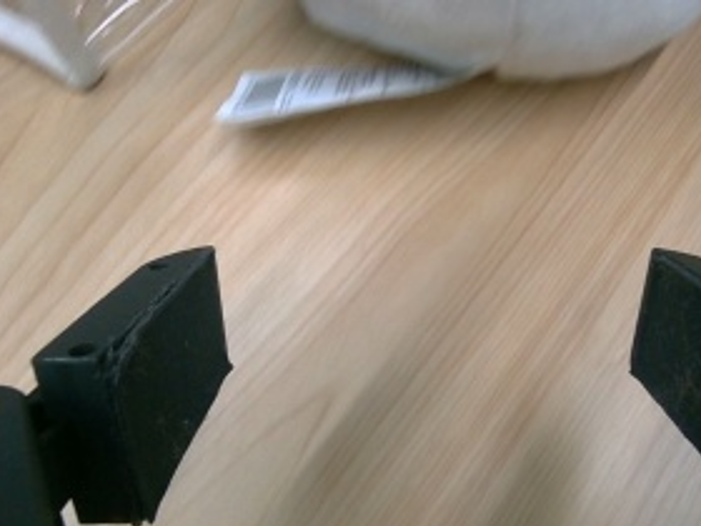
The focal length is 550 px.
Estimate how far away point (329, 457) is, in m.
0.126
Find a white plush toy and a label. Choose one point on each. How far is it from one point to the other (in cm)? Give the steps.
White plush toy: at (516, 38), depth ≈ 15.0 cm
Label: at (279, 93), depth ≈ 16.5 cm
Difference in the image plane ≈ 7.0 cm
Depth difference = 16.5 − 15.0 = 1.5 cm
Straight-line distance = √(difference in the image plane² + depth difference²) = √(7.0² + 1.5²) = 7.2 cm
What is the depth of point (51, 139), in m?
0.167
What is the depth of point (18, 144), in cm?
16.7
